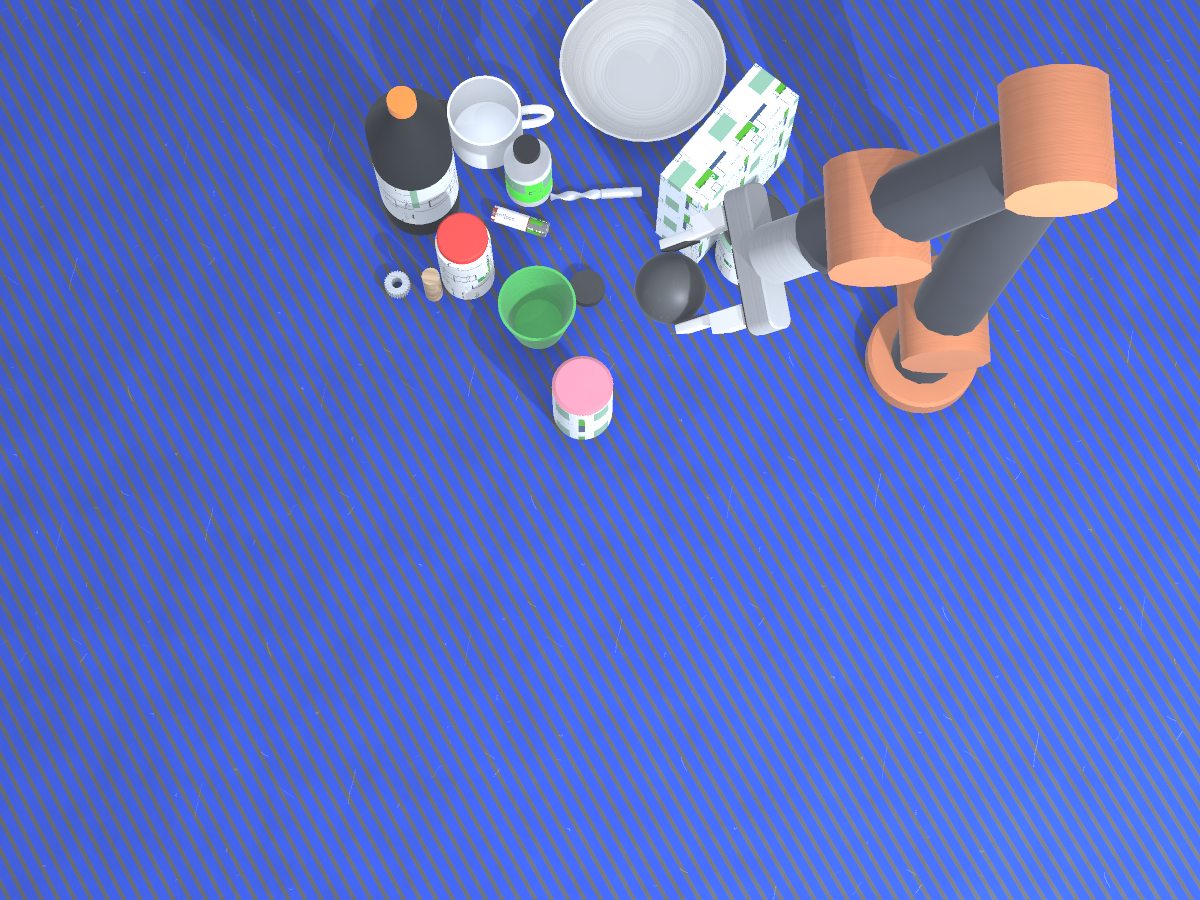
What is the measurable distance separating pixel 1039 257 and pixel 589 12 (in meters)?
0.59

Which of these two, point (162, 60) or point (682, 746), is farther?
point (162, 60)

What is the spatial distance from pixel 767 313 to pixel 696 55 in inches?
23.17

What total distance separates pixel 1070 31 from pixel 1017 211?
83.8 cm

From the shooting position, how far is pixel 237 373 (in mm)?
2710

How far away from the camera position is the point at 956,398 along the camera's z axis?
8.807ft

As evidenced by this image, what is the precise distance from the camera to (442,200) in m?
2.66

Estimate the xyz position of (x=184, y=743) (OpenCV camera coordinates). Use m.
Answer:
(-0.451, 0.318, 2.618)

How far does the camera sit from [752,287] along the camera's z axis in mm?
2308

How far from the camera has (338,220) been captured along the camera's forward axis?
108.30 inches

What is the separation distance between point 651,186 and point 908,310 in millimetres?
395

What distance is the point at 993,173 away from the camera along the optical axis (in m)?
2.04

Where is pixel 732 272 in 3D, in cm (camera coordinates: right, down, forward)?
(14.8, -19.8, 269.6)

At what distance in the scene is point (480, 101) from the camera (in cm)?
277.6

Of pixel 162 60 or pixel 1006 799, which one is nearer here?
pixel 1006 799

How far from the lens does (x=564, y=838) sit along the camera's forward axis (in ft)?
8.52
